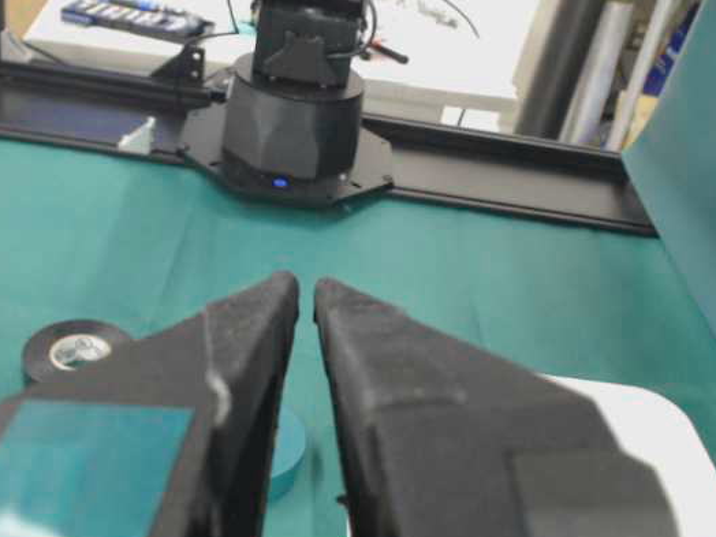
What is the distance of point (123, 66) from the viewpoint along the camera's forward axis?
1.088 m

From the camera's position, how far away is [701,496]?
0.529m

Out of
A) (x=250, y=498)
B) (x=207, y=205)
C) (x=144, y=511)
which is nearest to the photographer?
(x=144, y=511)

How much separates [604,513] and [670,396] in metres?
0.632

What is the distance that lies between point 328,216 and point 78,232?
0.741ft

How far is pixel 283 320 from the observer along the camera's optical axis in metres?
0.134

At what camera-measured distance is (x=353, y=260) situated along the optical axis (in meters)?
0.755

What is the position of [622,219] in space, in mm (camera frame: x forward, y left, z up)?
(920, -272, 51)

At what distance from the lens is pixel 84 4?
115.5cm

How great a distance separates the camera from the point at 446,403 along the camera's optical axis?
0.090 meters

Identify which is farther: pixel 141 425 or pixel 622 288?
pixel 622 288

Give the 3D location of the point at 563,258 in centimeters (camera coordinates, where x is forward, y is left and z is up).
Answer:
(82.9, -19.1, 0.9)

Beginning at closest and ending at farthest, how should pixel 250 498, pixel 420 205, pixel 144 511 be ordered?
pixel 144 511 → pixel 250 498 → pixel 420 205

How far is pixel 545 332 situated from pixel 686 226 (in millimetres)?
210

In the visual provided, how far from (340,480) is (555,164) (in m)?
0.594

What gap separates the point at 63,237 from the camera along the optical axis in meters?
0.701

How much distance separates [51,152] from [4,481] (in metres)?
0.796

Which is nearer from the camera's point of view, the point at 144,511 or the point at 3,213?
the point at 144,511

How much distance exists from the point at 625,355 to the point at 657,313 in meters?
0.089

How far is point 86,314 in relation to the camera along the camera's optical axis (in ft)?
2.034

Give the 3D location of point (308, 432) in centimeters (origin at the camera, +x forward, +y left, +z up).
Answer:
(56.0, 3.2, -10.4)

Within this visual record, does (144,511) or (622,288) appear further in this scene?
(622,288)

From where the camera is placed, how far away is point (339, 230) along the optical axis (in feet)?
2.611
